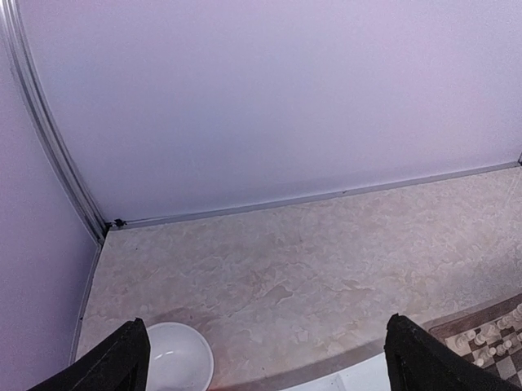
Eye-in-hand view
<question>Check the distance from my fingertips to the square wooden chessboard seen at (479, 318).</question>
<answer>Around 396 millimetres to the square wooden chessboard seen at (479, 318).</answer>
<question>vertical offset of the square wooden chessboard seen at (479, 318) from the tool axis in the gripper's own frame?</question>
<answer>The up/down move of the end effector in its own frame that lines it up with the square wooden chessboard seen at (479, 318) is 205 millimetres down.</answer>
